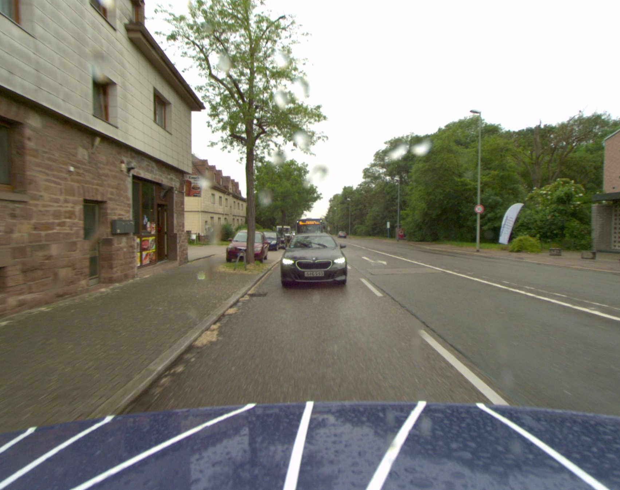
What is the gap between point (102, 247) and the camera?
8164mm

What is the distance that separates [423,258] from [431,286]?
9.75 meters

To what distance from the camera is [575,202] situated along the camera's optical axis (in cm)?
2575

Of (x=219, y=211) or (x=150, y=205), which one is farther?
(x=219, y=211)

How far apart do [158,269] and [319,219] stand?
21.3 metres

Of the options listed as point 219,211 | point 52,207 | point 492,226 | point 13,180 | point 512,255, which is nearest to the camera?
point 13,180

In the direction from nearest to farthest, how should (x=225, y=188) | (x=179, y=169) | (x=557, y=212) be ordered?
(x=179, y=169) → (x=557, y=212) → (x=225, y=188)

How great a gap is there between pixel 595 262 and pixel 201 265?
18838 mm

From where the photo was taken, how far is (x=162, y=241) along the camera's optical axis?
1257 cm

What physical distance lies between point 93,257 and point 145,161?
3.53 metres

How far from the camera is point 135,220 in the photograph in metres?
10.0

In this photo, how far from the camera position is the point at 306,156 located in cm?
1128

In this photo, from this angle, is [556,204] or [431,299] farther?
[556,204]

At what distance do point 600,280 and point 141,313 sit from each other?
13.5 m

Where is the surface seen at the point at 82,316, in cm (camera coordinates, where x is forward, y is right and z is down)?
(602, -409, 128)

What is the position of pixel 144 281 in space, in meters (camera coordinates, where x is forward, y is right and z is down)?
(9.84, -4.88, 1.07)

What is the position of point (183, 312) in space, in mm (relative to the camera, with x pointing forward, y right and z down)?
(6621, -2497, 1327)

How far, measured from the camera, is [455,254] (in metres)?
23.0

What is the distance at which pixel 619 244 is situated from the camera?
73.5 feet

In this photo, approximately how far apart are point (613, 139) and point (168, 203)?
33.5 m

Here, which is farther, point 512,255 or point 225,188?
point 225,188

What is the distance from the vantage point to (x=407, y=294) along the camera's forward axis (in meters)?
8.48

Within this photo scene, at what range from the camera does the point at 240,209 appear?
54663 millimetres
